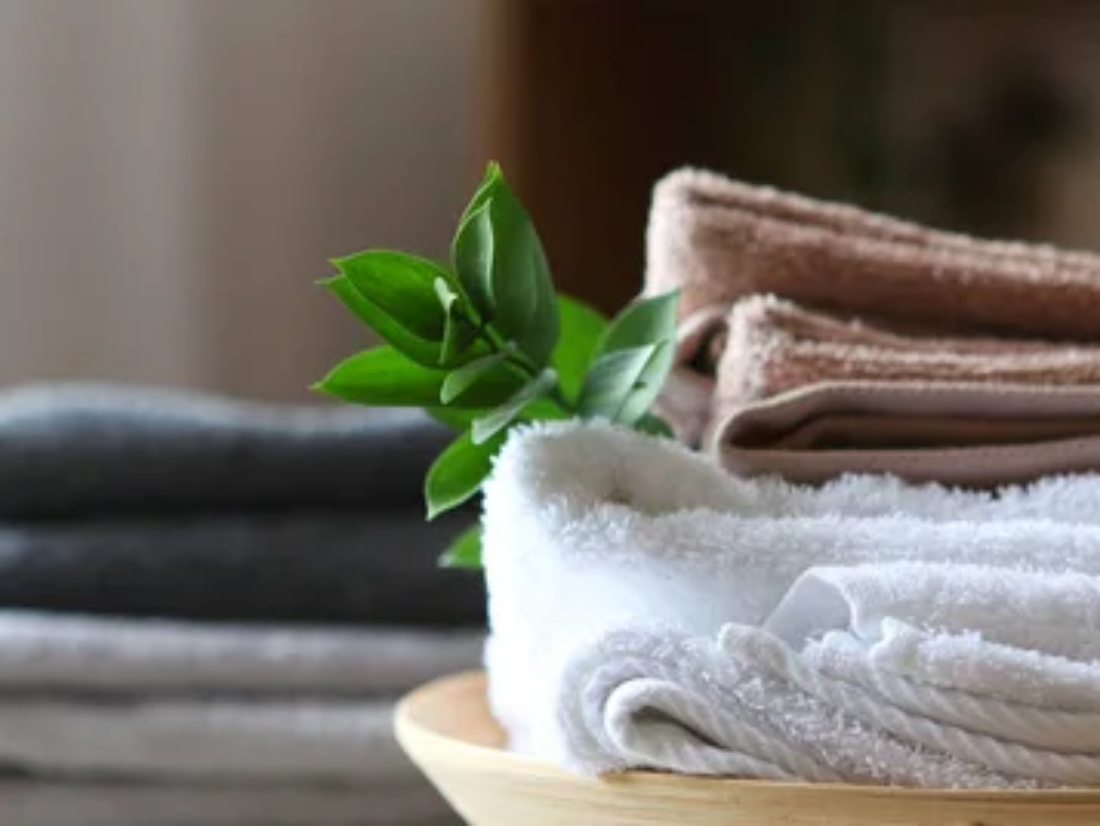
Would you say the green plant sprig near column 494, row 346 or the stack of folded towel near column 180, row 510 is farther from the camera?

The stack of folded towel

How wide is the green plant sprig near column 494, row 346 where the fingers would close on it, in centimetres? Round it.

9 cm

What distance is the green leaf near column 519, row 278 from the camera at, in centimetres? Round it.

92 cm

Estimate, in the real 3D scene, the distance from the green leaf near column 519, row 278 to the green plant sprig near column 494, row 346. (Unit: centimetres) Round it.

2 cm

